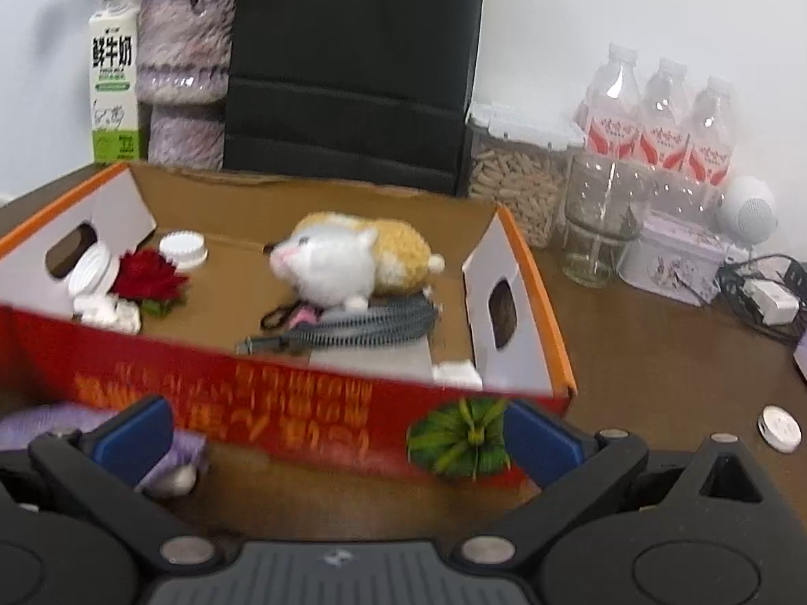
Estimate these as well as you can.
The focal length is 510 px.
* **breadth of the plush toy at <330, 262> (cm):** 6.0
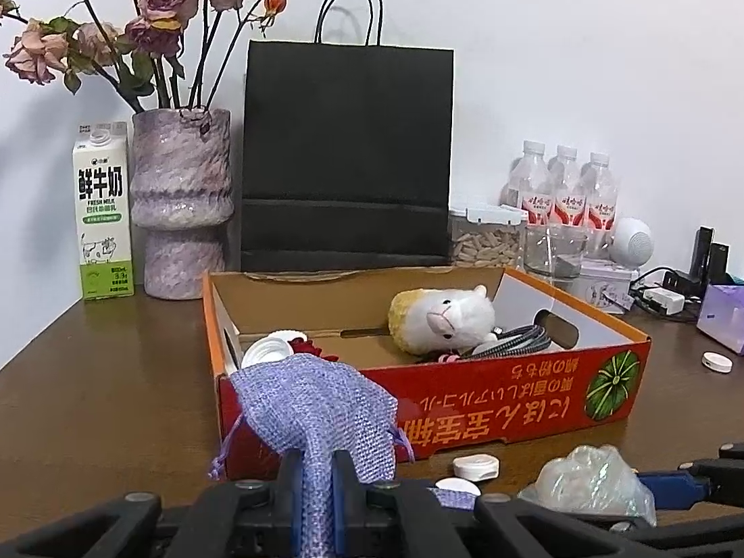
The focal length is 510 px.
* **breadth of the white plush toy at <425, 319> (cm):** 5.0
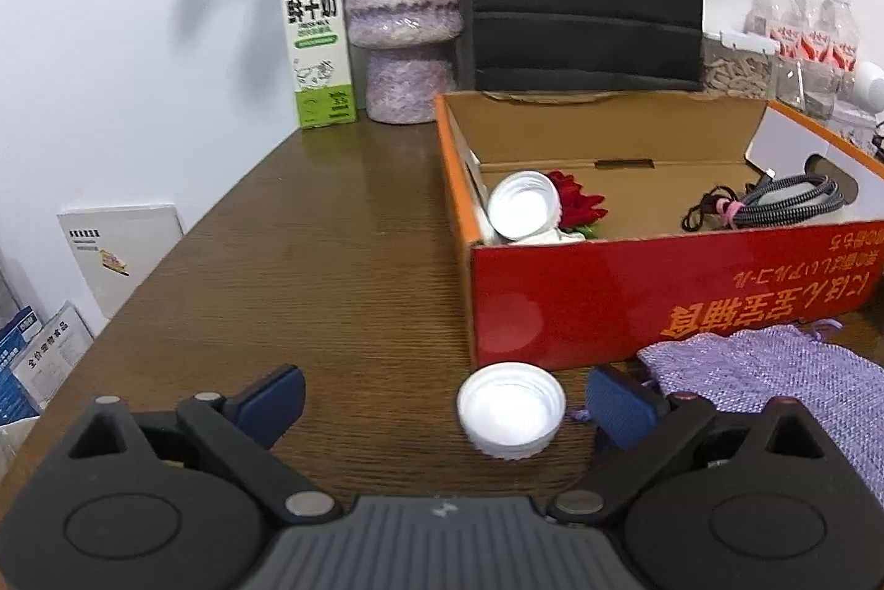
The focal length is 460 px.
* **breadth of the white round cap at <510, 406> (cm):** 4.1
